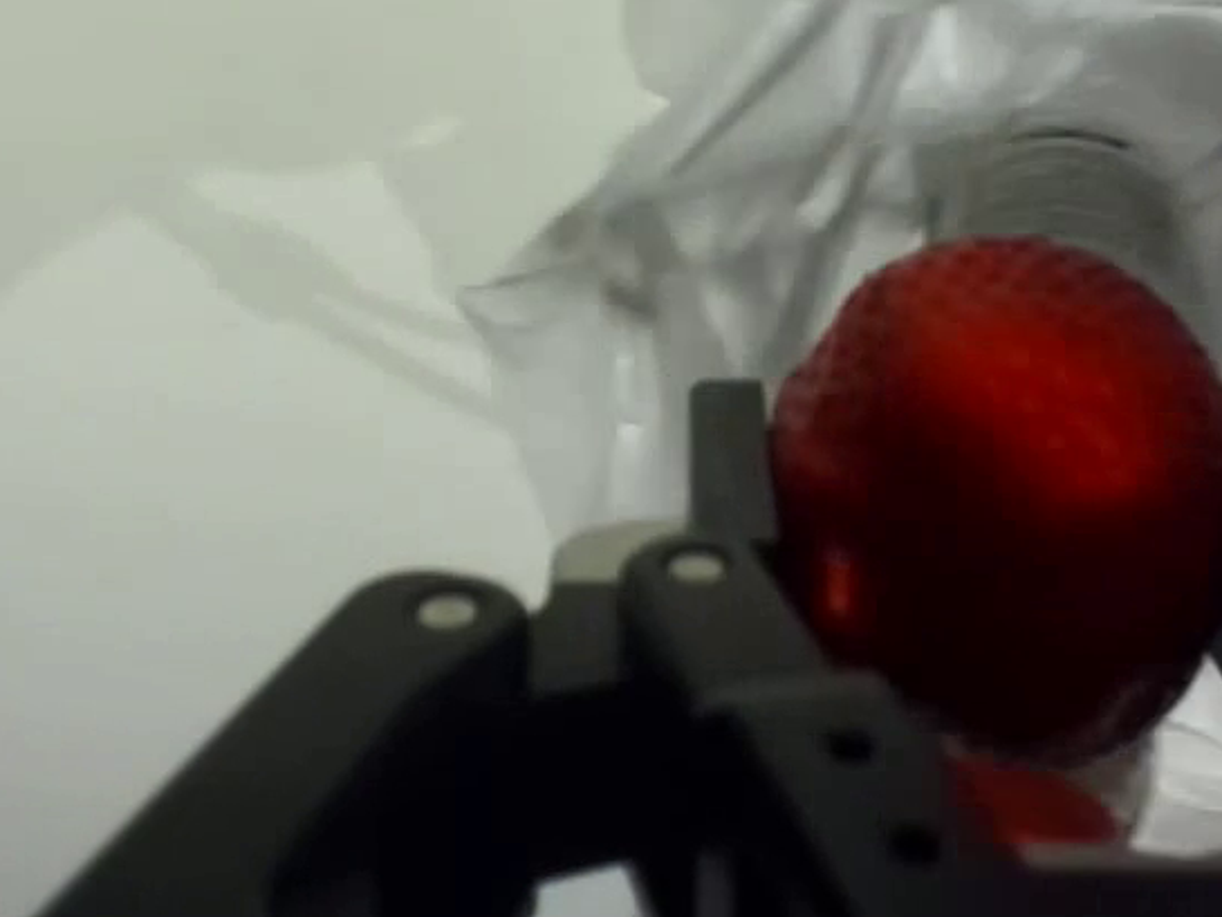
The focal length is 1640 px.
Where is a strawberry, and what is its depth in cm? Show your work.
Location: (1003, 422)
Edges: (808, 357), (1221, 615)
Size in the image = √((1221 - 808)² + (615 - 357)²) = 487 px
True size ≈ 4.3 cm
Depth = focal length · true size / size in the image = 1640 · 4.3 / 487 = 14.5 cm
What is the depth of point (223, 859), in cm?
9.3
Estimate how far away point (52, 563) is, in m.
0.406
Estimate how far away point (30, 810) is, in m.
0.454
